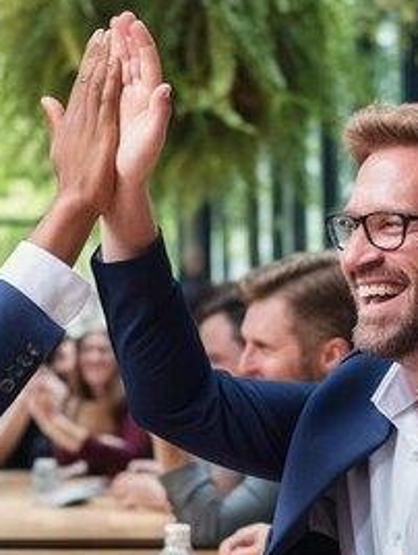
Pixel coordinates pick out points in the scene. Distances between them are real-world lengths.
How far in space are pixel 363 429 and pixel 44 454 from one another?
551 cm

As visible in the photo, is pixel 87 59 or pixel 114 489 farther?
pixel 114 489

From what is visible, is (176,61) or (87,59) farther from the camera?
(176,61)

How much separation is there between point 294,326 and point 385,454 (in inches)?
55.8

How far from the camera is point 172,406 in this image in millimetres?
2634

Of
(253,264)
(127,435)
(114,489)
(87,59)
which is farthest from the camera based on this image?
(253,264)

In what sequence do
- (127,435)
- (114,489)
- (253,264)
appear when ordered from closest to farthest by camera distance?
(114,489) < (127,435) < (253,264)

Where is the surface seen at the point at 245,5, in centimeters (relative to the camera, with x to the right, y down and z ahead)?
(13, -96, 628)

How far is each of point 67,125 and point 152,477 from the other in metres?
3.35

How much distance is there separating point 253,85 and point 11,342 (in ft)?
14.2

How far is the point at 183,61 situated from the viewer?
6.22 meters

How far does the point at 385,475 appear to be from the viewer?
8.34 ft

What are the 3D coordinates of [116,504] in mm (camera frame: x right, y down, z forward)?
(-294, 723, 5679)

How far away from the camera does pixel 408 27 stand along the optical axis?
864cm

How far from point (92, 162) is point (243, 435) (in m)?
0.65

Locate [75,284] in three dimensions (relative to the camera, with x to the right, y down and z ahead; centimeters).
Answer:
(-16, 1, 214)

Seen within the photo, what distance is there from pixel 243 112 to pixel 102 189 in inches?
166

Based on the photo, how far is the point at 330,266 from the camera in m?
4.01

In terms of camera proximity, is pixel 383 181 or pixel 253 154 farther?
pixel 253 154

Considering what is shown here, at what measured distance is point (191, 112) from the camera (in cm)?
631

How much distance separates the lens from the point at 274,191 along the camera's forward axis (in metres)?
7.32

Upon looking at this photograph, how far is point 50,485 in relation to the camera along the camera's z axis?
6137 mm

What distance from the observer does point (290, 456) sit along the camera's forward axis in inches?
102
